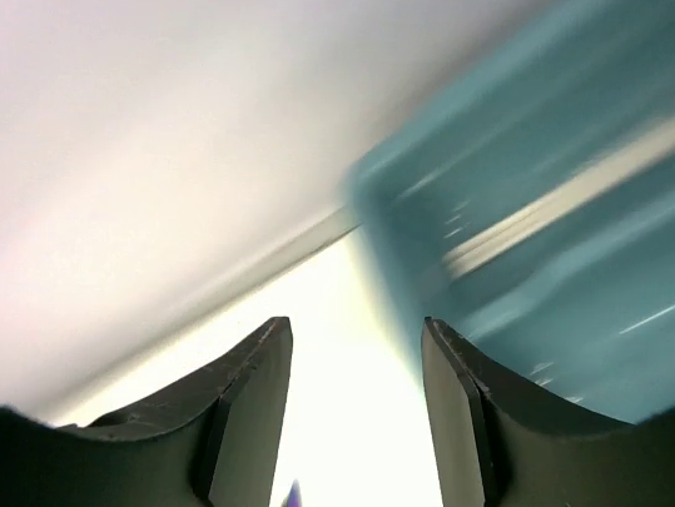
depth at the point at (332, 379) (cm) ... 44.0
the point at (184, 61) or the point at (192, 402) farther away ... point at (184, 61)
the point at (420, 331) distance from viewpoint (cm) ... 30.3
